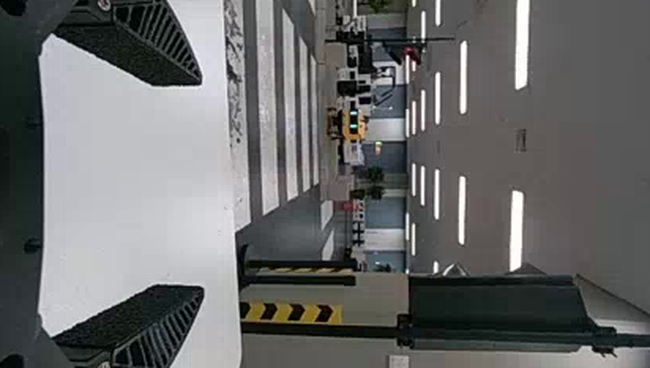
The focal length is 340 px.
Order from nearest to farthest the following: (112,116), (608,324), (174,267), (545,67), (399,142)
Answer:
1. (112,116)
2. (174,267)
3. (608,324)
4. (545,67)
5. (399,142)

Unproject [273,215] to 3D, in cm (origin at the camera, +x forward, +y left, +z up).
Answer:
(352.6, 52.4, -32.3)

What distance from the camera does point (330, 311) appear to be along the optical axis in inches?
89.14

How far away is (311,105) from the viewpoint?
5691 mm

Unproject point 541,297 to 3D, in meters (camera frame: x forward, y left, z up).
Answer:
(1.438, -0.926, -0.486)

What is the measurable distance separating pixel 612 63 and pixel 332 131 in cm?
517.8

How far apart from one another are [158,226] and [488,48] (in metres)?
5.553

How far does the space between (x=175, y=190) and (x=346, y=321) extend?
2025 mm

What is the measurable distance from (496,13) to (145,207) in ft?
17.775

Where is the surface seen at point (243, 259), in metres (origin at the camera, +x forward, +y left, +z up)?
(2.618, 0.618, -0.577)

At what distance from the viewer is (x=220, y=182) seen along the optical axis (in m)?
0.582

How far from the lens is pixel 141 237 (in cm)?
38.1

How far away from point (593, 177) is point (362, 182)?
821.8 cm

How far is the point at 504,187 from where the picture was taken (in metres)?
4.318

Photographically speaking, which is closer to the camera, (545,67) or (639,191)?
(639,191)

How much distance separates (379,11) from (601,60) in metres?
9.470

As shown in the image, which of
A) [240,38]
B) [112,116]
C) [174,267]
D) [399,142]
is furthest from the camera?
[399,142]

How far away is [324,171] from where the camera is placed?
22.243 ft

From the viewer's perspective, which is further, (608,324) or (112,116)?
(608,324)

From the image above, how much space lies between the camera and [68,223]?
0.292 metres

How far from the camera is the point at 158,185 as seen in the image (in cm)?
41.5

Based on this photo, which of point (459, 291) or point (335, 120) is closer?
point (459, 291)

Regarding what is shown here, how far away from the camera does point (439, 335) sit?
1395 mm
